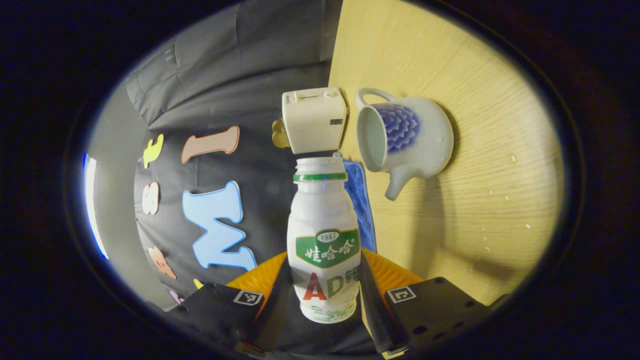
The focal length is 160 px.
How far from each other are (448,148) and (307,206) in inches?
4.82

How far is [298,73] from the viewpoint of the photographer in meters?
0.513

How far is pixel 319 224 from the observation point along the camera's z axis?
0.313ft

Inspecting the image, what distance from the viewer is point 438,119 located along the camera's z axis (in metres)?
0.092

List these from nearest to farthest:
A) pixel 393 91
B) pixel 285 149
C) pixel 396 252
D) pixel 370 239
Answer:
pixel 393 91 → pixel 396 252 → pixel 370 239 → pixel 285 149

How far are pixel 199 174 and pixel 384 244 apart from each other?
67.8 centimetres

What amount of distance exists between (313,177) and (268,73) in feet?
2.195

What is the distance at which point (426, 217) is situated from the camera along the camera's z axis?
0.175m

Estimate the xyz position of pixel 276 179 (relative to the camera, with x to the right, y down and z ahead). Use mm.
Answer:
(-161, -15, 540)

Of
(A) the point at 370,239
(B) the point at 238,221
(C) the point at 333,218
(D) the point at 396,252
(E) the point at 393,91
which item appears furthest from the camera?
(B) the point at 238,221

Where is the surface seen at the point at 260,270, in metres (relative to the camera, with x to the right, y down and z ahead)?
(-0.045, 0.071, 0.093)

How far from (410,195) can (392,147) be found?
0.143m

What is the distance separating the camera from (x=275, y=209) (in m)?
0.515

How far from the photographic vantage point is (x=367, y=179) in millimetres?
355

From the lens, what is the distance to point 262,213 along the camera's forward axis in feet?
1.659

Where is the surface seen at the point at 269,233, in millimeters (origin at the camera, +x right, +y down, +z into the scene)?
(-181, 191, 494)

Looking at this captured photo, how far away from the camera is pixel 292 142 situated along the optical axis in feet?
1.472

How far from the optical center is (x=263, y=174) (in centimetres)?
53.7

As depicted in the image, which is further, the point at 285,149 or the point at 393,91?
the point at 285,149

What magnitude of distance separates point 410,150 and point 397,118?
0.093ft

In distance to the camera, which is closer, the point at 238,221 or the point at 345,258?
the point at 345,258

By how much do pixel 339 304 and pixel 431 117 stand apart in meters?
0.191

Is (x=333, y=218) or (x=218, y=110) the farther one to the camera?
(x=218, y=110)
